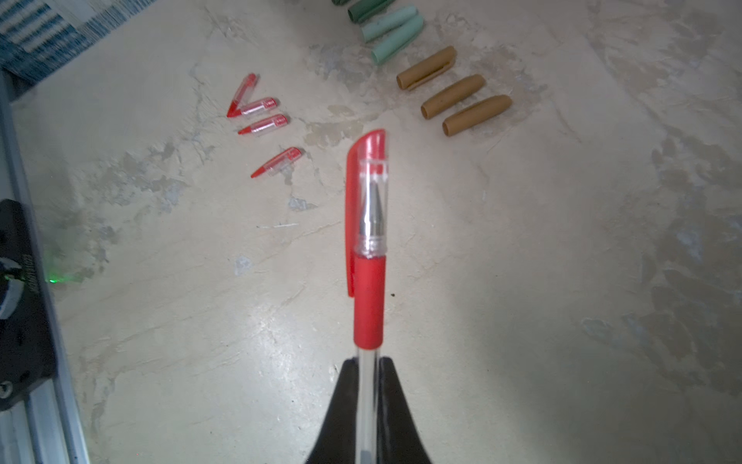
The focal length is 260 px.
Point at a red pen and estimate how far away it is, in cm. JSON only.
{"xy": [290, 155], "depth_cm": 24.8}
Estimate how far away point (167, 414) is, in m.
0.210
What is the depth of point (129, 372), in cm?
22.4
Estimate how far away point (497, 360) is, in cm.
18.4
